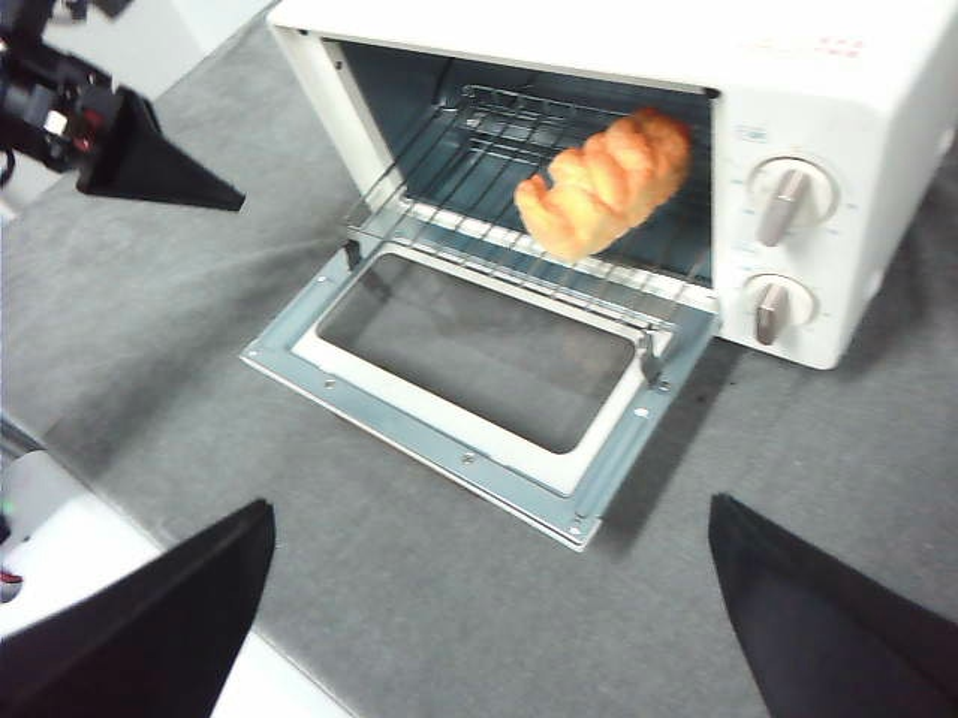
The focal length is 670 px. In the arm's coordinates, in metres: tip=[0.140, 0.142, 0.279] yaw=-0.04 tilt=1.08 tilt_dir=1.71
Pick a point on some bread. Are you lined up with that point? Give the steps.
Bread: at (608, 180)
Spot straight below the gripper: below the picture
Offset right in the picture ~ 0.026 m
Offset up in the picture ~ 0.257 m
Picture right, in the arm's axes = (cos(yaw), sin(yaw)) = (cos(-0.04), sin(-0.04)) = (0.999, -0.040)
Picture up, in the arm's axes = (-sin(yaw), cos(yaw)) = (0.040, 0.999)
Move = offset right * picture right + offset up * picture up = 0.026 * (0.999, -0.040) + 0.257 * (0.040, 0.999) = (0.036, 0.256) m
Target = tip + move = (0.140, 0.142) + (0.036, 0.256) = (0.176, 0.398) m
Length of the move = sqrt(0.036**2 + 0.256**2) = 0.259 m
Lined up (within 0.02 m)? 0.259 >= 0.02, so no
